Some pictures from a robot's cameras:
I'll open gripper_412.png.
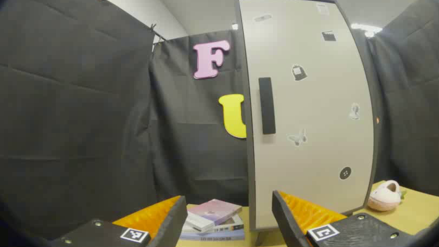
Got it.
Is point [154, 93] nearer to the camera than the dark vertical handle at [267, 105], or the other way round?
The dark vertical handle at [267, 105]
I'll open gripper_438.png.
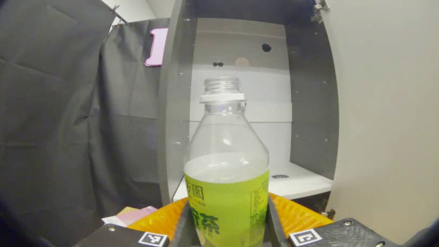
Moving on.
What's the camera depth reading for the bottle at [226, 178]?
8.7 cm
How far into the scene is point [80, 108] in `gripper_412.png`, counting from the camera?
58.7 cm
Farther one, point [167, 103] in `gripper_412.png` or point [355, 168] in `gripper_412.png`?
Point [167, 103] in `gripper_412.png`
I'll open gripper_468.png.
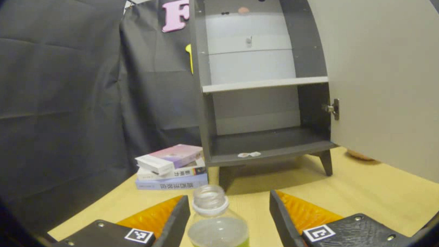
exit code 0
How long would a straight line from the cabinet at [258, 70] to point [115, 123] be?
84.8 cm
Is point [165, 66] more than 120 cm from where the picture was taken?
No
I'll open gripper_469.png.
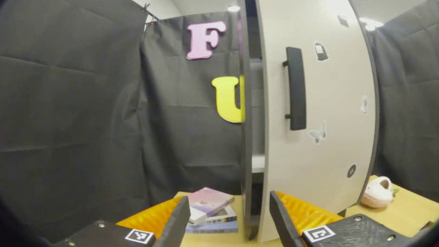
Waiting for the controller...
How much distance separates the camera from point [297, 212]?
10.2 cm
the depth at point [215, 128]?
98.3 cm
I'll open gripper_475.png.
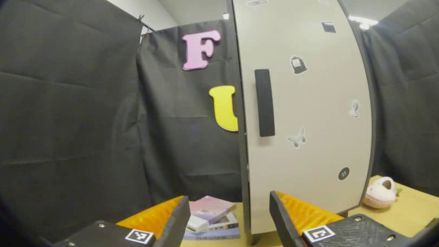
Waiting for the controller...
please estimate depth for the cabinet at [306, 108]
34.9 cm
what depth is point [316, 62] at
34.7 cm
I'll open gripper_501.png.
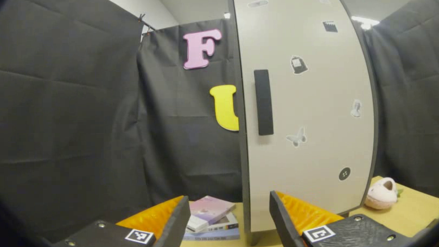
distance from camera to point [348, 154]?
34.0 cm
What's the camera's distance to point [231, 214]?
58.9 cm
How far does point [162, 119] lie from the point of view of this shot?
100.1 cm
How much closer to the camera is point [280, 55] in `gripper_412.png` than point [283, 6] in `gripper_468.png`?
17.7 cm
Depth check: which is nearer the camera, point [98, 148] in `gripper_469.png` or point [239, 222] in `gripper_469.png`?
Point [239, 222] in `gripper_469.png`
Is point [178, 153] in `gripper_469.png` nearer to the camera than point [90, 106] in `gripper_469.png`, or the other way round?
Point [90, 106] in `gripper_469.png`
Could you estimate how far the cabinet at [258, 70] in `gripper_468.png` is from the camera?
63.0 cm
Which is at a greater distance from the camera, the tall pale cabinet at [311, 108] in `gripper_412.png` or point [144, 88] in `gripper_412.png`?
Point [144, 88] in `gripper_412.png`
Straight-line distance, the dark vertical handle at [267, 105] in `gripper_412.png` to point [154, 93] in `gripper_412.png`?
92.7 cm
